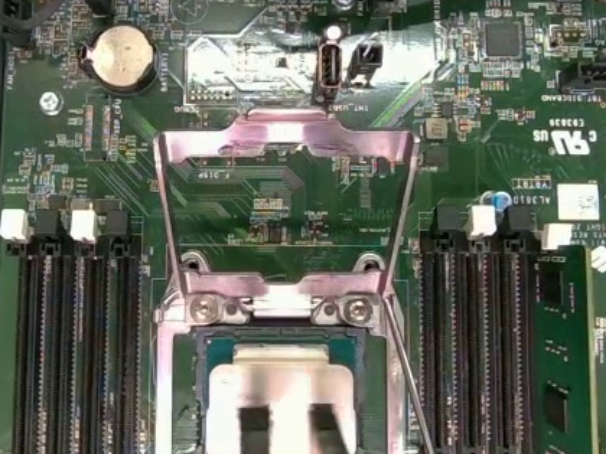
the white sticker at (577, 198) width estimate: 1.3 cm.
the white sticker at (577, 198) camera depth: 18.0 cm.
